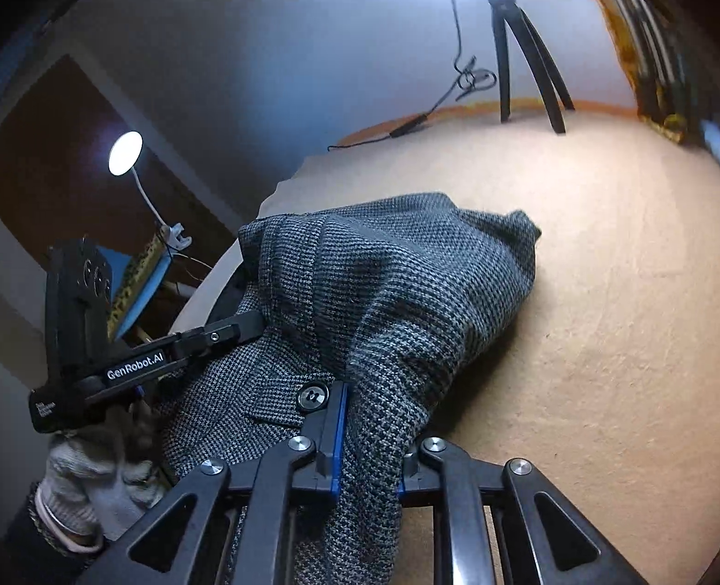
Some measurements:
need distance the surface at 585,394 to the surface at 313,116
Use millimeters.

It's about 718 millimeters.

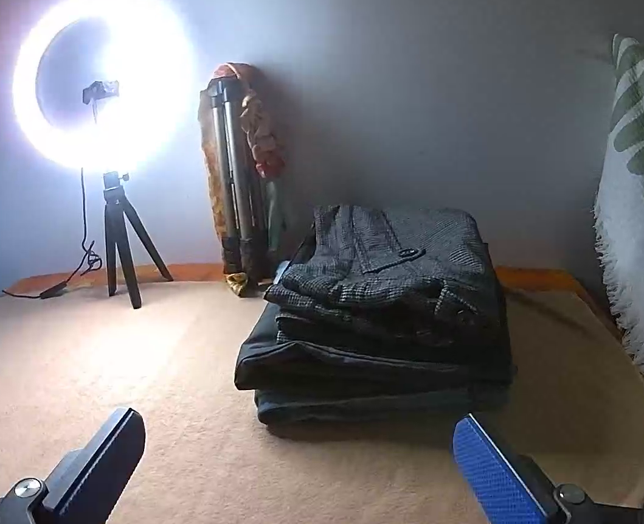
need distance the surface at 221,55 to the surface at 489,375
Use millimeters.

It's about 528 millimeters.

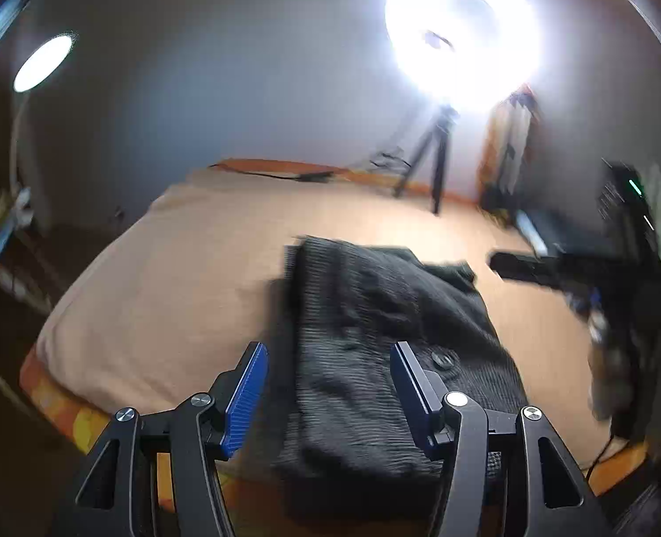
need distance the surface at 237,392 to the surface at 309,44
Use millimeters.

It's about 561 millimeters.

